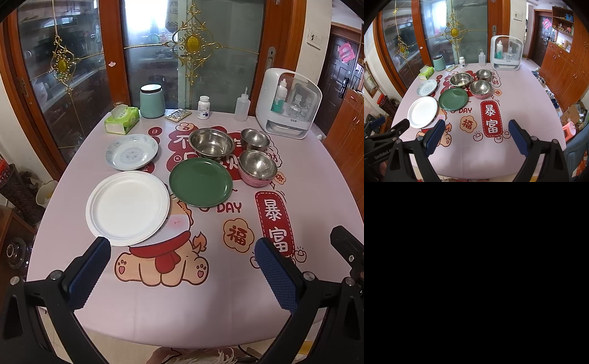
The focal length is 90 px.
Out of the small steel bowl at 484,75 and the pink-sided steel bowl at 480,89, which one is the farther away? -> the small steel bowl
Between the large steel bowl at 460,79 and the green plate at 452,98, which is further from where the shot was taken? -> the large steel bowl
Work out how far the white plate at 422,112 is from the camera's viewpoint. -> about 17.3 inches
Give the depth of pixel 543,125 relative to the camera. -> about 13.9 inches
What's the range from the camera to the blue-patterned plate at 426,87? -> about 22.9 inches
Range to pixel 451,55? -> about 30.0 inches
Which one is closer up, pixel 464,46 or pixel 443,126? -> pixel 443,126
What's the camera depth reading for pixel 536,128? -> about 13.8 inches
